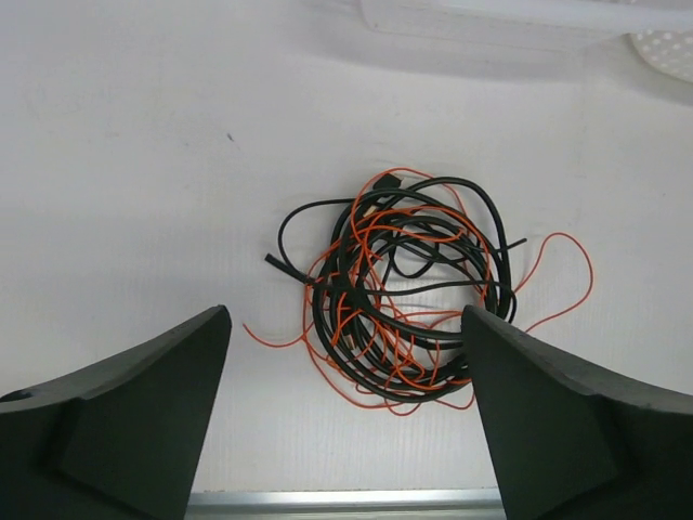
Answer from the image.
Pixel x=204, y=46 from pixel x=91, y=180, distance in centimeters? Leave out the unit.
13.4
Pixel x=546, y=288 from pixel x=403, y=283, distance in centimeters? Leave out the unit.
12.7
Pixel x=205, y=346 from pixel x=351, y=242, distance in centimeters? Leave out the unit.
19.3
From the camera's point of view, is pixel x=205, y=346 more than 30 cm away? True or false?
false
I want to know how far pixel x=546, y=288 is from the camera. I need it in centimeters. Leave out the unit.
36.2
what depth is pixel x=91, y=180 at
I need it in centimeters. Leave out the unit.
31.4
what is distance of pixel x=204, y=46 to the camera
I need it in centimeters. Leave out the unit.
32.9
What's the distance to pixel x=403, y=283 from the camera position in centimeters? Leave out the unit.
34.3
